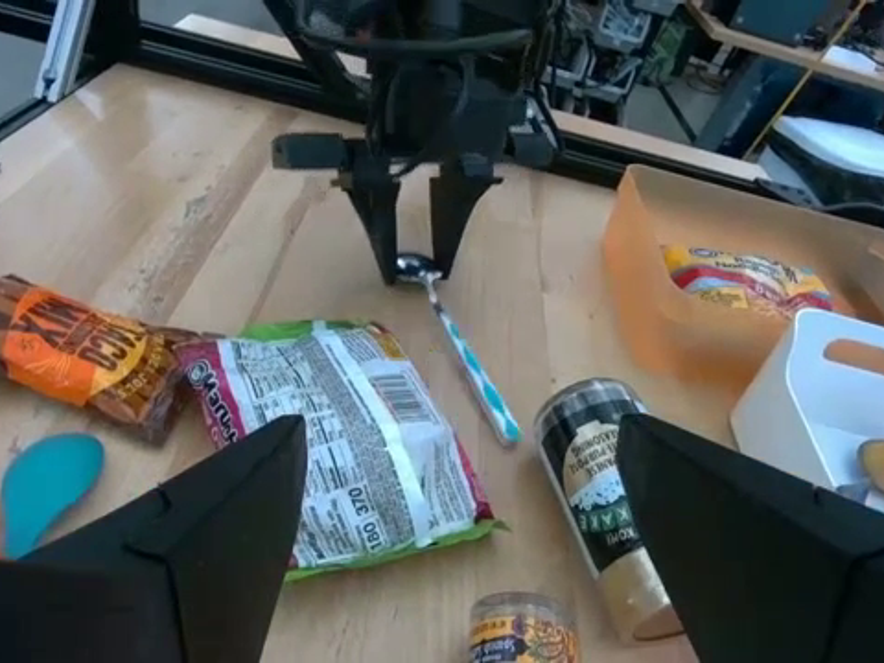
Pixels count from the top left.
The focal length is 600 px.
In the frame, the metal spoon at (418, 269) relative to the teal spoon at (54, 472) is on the right.
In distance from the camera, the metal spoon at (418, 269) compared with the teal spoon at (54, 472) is farther.
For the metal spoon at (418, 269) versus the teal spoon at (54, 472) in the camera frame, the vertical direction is up.
